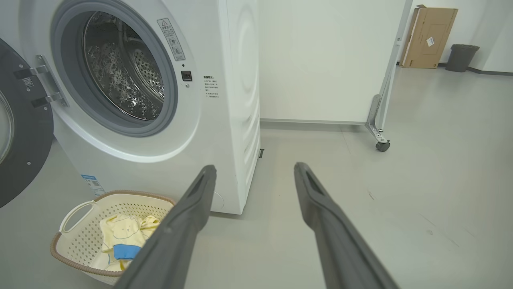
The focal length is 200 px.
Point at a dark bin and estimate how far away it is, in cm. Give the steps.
Location: (463, 57)
Endpoints: (450, 54), (471, 60)
Size in pixels = √((471 - 450)² + (60 - 54)²) = 22 px
True size ≈ 25.7 cm
Distance = focal length × true size / size in pixels = 200 × 25.7 / 22 = 233.6 cm
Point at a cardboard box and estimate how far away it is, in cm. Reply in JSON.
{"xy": [431, 38], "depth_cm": 224.6}
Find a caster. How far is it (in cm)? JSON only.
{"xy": [382, 146], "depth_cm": 94.8}
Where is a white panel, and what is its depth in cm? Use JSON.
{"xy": [320, 60], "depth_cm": 94.9}
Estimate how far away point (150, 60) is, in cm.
73.9
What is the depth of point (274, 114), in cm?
112.3
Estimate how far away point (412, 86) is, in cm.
177.5
